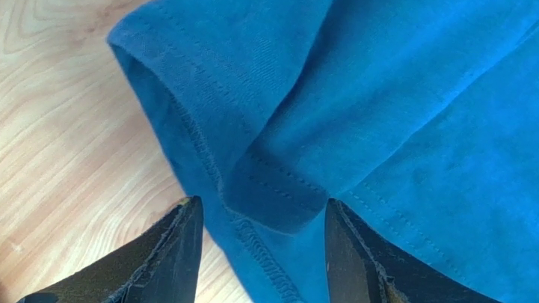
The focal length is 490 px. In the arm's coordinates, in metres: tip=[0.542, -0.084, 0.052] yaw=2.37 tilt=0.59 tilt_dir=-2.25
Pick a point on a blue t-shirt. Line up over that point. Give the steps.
Blue t-shirt: pixel (478, 48)
Spot straight below the gripper: (267, 194)
Error right in the picture ≈ 0.067 m
Error up in the picture ≈ 0.050 m
Picture right, in the arm's axes = (cos(yaw), sin(yaw)) = (cos(2.37), sin(2.37)) = (-0.717, 0.697)
Picture up, in the arm's axes = (-sin(yaw), cos(yaw)) = (-0.697, -0.717)
Move = error right · picture right + error up · picture up = 0.067 · (-0.717, 0.697) + 0.050 · (-0.697, -0.717) = (-0.083, 0.011) m
Goal = tip + move = (0.542, -0.084) + (-0.083, 0.011) = (0.459, -0.073) m
Length of the move = √((-0.083)² + 0.011²) = 0.084 m
Already lined up (within 0.02 m)? 0.084 ≥ 0.02, so no
